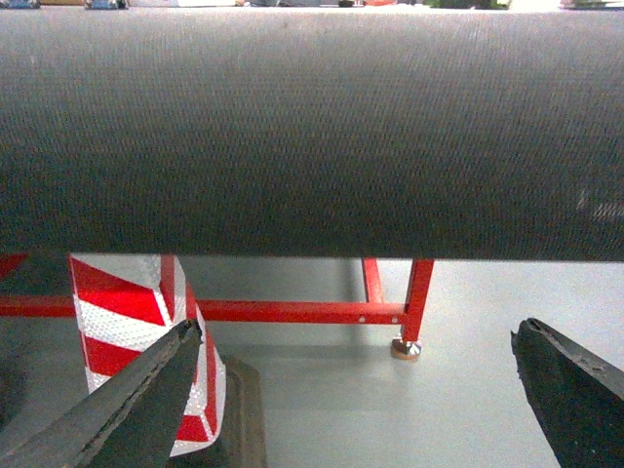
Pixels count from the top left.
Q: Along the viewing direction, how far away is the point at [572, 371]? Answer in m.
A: around 0.08 metres
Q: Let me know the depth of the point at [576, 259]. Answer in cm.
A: around 14 centimetres
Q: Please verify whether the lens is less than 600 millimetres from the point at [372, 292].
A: no
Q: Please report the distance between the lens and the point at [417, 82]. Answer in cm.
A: around 12 centimetres
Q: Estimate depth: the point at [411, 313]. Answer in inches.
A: around 37 inches
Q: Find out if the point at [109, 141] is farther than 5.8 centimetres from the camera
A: yes
